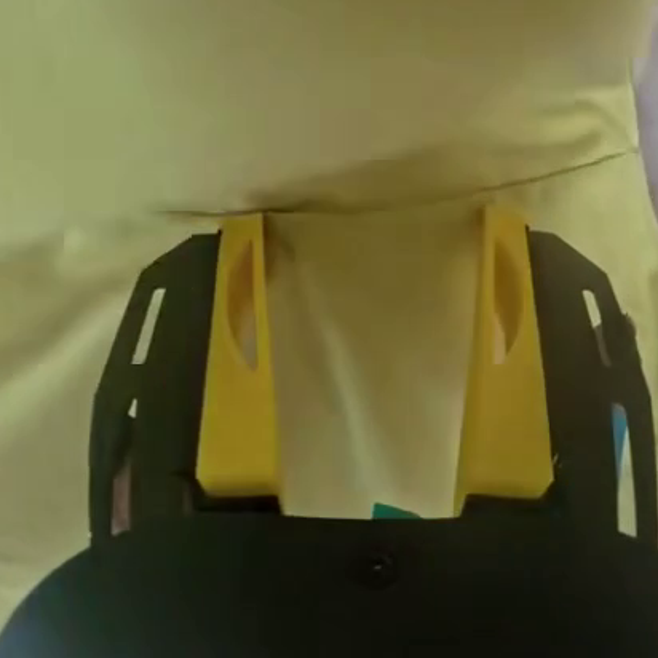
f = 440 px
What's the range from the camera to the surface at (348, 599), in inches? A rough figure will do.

2 in

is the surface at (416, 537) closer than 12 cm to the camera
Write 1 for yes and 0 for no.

1

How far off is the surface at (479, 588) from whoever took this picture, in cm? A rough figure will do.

5 cm

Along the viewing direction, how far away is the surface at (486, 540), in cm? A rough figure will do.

5 cm

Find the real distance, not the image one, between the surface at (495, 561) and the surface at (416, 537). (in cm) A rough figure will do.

1 cm

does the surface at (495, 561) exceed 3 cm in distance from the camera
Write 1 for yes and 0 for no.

1

